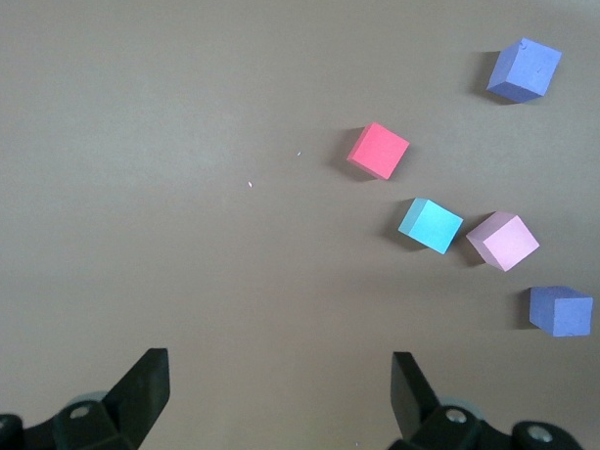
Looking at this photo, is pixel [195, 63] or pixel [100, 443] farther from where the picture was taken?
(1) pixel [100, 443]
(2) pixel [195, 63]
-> (2) pixel [195, 63]
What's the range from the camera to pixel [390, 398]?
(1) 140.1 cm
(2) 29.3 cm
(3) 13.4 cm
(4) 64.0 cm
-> (4) 64.0 cm
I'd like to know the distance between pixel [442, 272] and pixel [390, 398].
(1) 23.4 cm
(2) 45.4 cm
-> (1) 23.4 cm
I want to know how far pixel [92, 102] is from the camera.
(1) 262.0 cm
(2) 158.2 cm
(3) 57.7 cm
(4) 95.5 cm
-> (3) 57.7 cm
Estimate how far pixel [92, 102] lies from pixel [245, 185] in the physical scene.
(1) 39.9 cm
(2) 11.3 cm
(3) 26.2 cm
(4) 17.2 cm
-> (3) 26.2 cm
